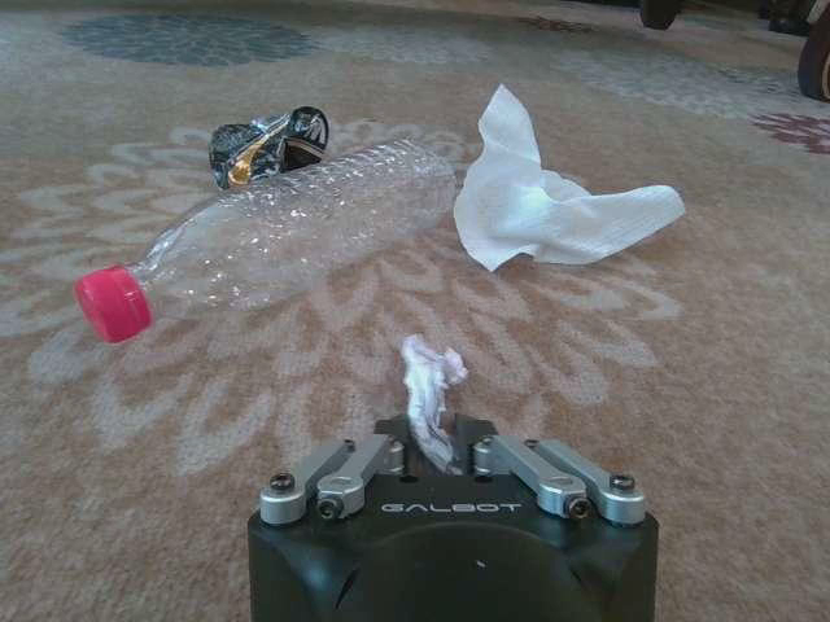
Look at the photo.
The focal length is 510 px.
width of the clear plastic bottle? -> 63 mm.
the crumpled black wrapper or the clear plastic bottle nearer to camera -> The clear plastic bottle.
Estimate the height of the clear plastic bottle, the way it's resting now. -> 56 mm.
